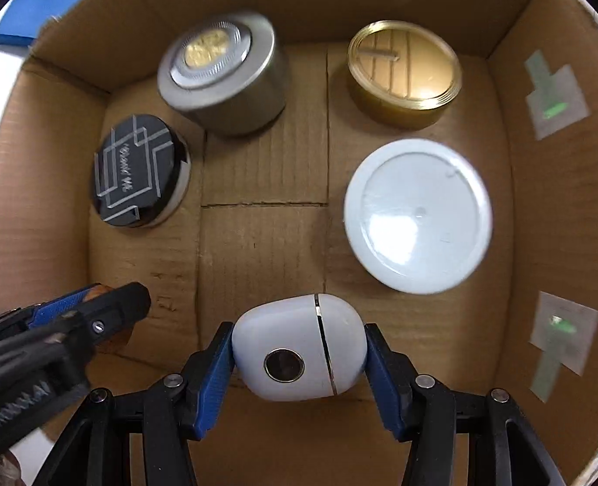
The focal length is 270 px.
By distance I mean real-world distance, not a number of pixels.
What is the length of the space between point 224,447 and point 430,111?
0.20 m

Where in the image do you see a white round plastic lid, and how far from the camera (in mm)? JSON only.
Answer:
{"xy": [418, 216], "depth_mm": 101}

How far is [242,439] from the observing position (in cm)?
10.7

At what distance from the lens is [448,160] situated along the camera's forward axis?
0.317ft

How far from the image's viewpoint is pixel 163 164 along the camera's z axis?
0.13m

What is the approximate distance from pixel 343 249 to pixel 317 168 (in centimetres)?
4.8

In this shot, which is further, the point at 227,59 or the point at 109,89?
the point at 109,89

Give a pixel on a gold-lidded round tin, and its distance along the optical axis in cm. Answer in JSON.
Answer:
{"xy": [405, 75], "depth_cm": 10.7}

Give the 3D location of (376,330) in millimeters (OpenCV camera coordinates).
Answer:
(33, 37, 106)

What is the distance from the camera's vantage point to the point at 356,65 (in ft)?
0.36

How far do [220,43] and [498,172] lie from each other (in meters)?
0.17

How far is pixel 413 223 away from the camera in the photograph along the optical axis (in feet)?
0.33

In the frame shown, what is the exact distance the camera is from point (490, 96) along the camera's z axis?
12.3 cm

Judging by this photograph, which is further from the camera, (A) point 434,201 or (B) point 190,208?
(B) point 190,208

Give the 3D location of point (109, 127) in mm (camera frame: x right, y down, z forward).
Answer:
(-162, -102, 172)

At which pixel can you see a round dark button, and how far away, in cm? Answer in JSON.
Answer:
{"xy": [284, 366], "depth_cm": 9.5}

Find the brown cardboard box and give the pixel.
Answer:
[562,234]

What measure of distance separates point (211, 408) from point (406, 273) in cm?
8.8

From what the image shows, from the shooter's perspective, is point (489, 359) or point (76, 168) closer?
point (489, 359)

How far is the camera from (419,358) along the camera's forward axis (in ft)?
0.45

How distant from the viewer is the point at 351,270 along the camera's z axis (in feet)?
0.48
